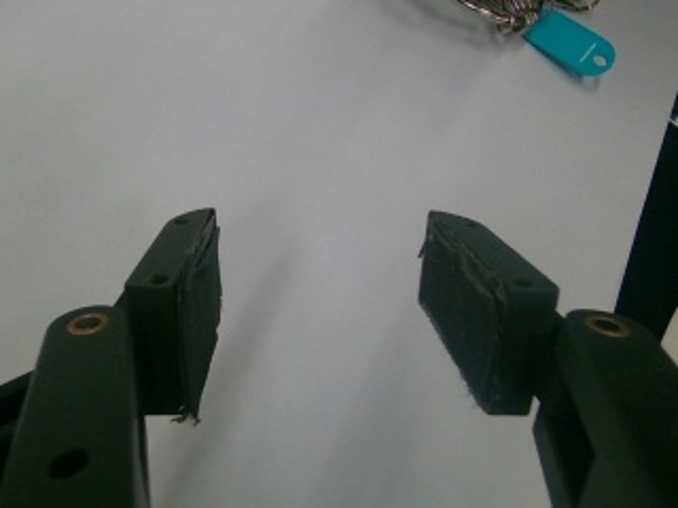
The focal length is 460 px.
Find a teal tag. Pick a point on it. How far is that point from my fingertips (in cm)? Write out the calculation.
Where the fingertips would meet: at (312, 234), depth ≈ 10.8 cm
Teal tag: at (571, 45), depth ≈ 22.7 cm
Ahead = object depth − fingertip depth = 22.7 − 10.8 = 11.9 cm
Right of the fingertips ≈ 13.4 cm
Down from the fingertips ≈ -10.0 cm
Straight-line distance = √(ahead² + right² + down²) = √(11.9² + 13.4² + (-10.0)²) = 20.5 cm
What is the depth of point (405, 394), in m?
0.16
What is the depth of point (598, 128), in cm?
22.2
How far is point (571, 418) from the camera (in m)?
0.07
